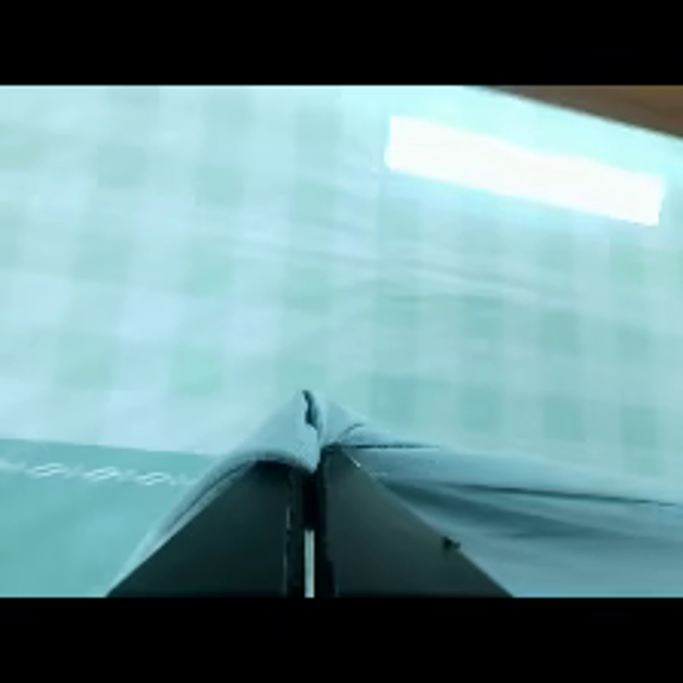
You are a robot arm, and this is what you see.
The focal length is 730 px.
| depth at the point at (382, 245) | 0.607m. |
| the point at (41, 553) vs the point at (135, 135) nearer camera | The point at (41, 553). |
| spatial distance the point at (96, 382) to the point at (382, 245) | 0.255m. |
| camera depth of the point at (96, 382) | 0.504m. |
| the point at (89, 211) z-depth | 0.540m. |
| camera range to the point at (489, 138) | 0.673m. |
